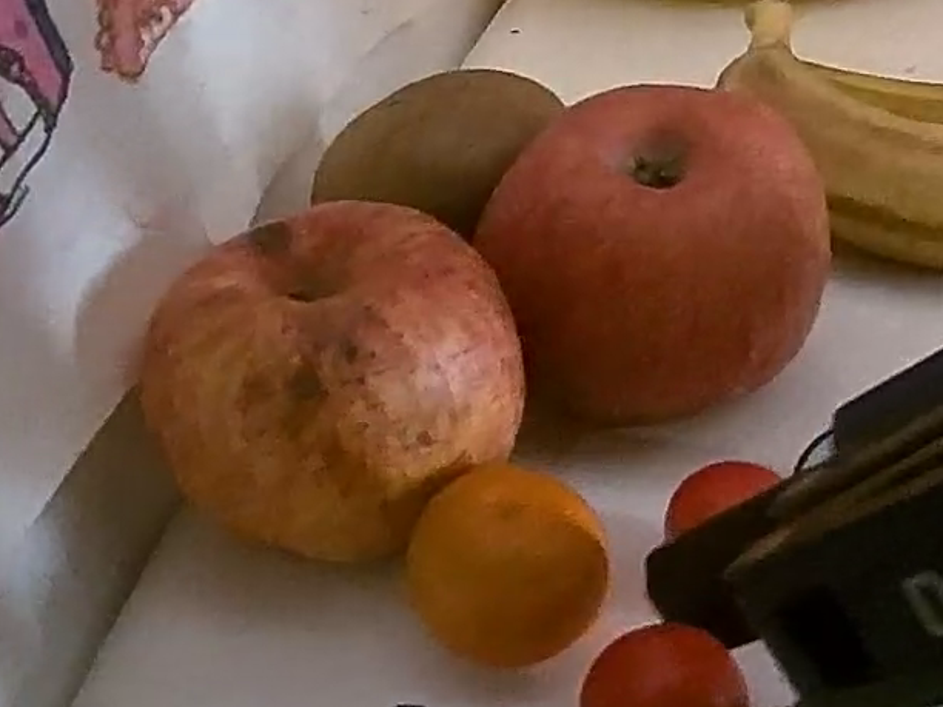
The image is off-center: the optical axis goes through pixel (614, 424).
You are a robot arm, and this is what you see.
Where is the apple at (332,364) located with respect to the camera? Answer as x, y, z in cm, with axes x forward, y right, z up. (17.3, -4.3, 1.4)
